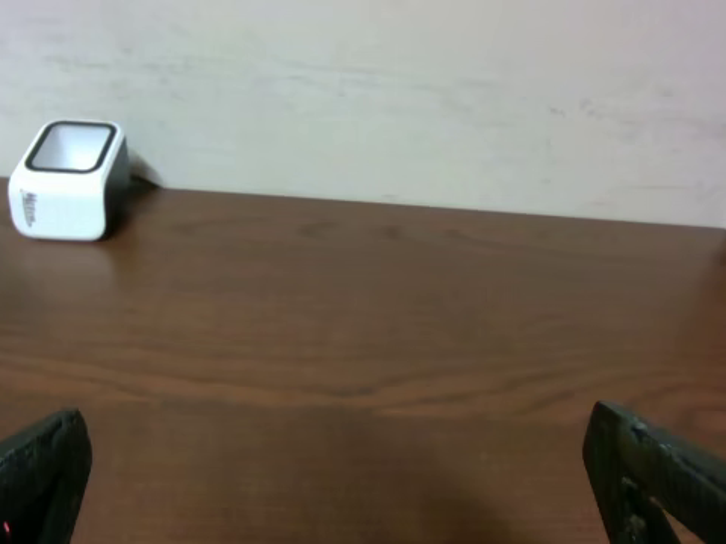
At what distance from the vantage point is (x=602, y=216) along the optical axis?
2.084ft

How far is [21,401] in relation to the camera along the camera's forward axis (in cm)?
28.9

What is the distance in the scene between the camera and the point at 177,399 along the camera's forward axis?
0.306 m

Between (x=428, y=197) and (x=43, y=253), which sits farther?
(x=428, y=197)

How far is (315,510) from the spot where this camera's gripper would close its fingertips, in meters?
0.186

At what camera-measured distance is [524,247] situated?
21.63 inches

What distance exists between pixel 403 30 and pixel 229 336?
1.189 feet

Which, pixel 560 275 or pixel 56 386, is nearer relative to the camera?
pixel 56 386

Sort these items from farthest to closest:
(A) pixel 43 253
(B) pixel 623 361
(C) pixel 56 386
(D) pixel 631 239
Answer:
(D) pixel 631 239, (A) pixel 43 253, (B) pixel 623 361, (C) pixel 56 386

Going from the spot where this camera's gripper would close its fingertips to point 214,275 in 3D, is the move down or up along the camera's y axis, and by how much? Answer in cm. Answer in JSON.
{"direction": "up", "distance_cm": 3.1}

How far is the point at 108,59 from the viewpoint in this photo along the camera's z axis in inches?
19.85

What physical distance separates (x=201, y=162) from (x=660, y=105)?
0.525 meters

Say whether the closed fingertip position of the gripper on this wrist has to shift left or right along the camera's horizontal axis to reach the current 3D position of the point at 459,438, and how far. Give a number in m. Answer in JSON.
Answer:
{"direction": "right", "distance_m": 0.066}

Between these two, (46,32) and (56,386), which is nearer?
(56,386)

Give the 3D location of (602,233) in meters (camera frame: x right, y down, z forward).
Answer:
(0.283, -0.046, 0.601)

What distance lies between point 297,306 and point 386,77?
0.926ft

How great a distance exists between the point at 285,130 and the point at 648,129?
1.361 feet

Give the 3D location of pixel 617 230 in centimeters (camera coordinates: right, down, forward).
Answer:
(30.7, -5.0, 61.5)

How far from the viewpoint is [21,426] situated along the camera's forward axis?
27.3cm

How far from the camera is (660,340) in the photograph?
42.5cm

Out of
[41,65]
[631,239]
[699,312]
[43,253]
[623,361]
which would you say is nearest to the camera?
[623,361]

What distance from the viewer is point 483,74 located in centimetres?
53.9

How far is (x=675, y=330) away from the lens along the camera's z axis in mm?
441

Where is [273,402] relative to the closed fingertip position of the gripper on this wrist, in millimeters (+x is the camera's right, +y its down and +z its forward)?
(-52, 50, 220)

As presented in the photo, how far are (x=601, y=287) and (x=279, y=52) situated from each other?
1.328ft

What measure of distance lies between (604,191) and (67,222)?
23.58 inches

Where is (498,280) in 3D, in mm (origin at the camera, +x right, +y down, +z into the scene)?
(129, 8, 481)
